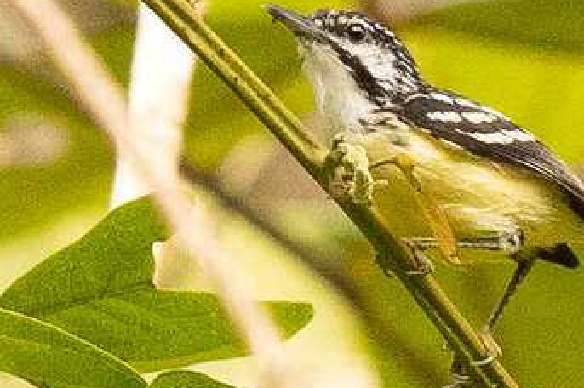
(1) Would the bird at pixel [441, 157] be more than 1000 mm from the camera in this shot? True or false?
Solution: false
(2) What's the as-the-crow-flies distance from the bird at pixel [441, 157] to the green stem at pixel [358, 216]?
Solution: roughly 144 mm
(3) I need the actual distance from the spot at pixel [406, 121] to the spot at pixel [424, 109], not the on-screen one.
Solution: roughly 5 mm
